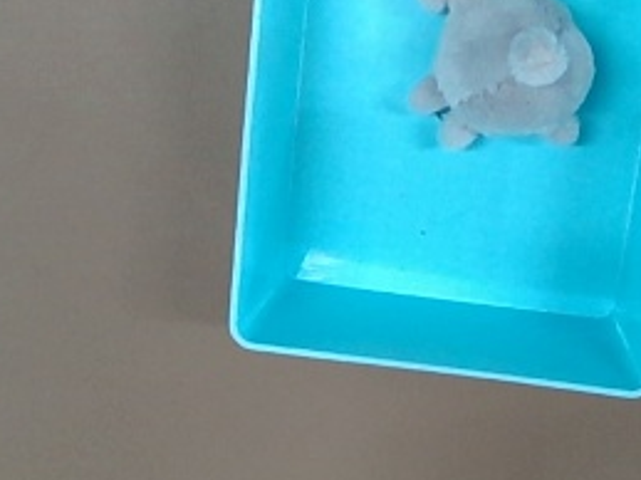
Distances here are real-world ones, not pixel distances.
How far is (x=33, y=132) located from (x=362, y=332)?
256 mm

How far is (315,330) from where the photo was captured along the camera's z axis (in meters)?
0.574

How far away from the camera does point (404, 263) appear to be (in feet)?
2.069

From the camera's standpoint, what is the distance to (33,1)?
62.0 cm

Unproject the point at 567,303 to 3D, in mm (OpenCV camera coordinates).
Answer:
(163, 41, 620)

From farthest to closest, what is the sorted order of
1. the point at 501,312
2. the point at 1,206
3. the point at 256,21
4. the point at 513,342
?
the point at 1,206 → the point at 501,312 → the point at 513,342 → the point at 256,21

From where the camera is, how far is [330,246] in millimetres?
635

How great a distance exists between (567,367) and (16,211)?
37.4cm

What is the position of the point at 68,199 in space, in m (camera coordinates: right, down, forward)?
(-0.165, -0.028, 0.652)

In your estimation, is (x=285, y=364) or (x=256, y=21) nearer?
(x=256, y=21)

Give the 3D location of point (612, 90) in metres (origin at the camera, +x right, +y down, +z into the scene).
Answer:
(0.182, -0.093, 0.581)

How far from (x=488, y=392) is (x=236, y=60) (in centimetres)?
27.5

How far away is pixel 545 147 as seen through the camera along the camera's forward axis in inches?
23.49

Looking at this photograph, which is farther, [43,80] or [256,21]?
[43,80]

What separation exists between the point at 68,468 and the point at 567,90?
0.439 metres

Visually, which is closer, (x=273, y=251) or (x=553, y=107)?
(x=553, y=107)

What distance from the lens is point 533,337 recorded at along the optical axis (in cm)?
58.6

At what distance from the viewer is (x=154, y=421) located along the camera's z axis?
27.02 inches

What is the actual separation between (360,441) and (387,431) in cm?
2.0

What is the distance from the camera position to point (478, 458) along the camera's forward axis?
659 mm

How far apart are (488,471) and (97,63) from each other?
14.83 inches

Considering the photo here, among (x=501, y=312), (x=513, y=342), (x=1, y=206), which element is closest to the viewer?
(x=513, y=342)

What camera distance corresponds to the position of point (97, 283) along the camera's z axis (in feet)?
2.181
